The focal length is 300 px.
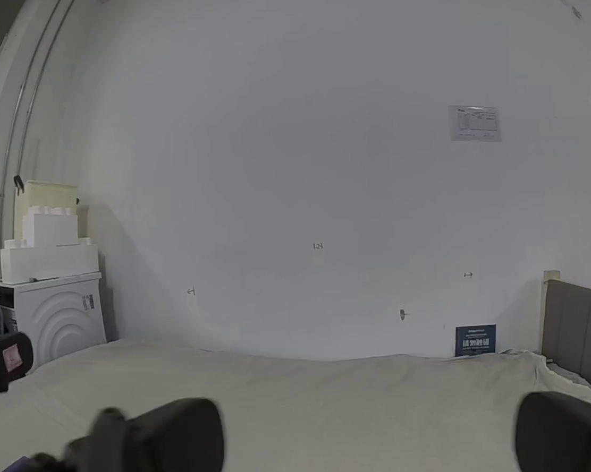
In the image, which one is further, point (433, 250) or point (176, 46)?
point (176, 46)

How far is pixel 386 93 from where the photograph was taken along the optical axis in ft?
3.81

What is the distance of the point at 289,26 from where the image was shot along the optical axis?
1319mm

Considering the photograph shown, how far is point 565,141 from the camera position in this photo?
90.2cm

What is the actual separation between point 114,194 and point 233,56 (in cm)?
101.1

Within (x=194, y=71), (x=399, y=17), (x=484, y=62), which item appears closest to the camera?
(x=484, y=62)

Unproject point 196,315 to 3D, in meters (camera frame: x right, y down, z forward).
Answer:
(-0.493, 0.372, 1.411)

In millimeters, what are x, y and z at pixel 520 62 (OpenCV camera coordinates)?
(962, -840, 966)

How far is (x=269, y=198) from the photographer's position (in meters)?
1.30

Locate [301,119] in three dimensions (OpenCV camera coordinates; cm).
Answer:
(0.7, -50.7, 127.2)

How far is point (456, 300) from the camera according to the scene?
3.460 feet

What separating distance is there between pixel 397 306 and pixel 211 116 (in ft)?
4.07

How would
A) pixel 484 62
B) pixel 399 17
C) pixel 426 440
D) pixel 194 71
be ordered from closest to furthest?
pixel 426 440
pixel 484 62
pixel 399 17
pixel 194 71

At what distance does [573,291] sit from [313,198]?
3.421 feet

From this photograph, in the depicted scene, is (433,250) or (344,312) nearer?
(433,250)

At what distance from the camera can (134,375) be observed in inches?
38.84

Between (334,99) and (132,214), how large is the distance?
121.3cm

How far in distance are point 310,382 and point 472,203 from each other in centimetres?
91.5

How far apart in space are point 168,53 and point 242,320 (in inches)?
62.29

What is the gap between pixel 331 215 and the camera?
1218 millimetres

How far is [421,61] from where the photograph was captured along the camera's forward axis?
111.6 centimetres

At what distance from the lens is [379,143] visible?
3.825ft

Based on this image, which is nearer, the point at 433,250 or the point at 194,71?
the point at 433,250
